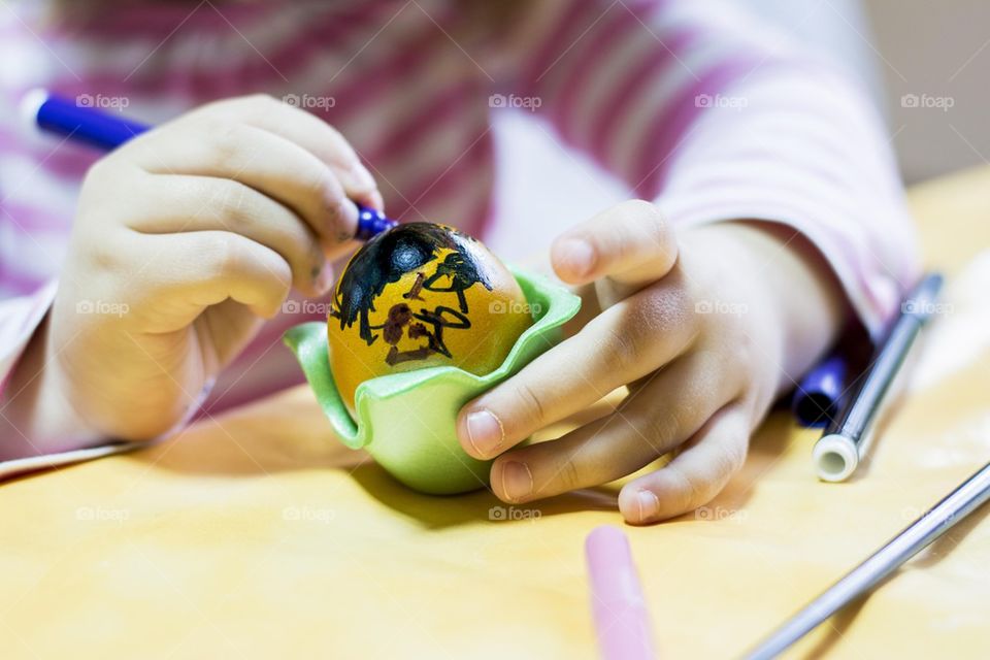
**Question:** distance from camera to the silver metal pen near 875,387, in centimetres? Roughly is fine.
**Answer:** about 37 cm

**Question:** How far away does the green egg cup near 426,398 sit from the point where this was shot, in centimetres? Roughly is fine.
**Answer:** about 32 cm

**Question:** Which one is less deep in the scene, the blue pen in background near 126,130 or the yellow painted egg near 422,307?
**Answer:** the yellow painted egg

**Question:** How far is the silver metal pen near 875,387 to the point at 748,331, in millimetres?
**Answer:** about 38 mm

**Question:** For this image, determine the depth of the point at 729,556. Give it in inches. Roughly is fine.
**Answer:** about 12 in

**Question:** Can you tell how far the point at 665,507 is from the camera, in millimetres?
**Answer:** about 321 mm

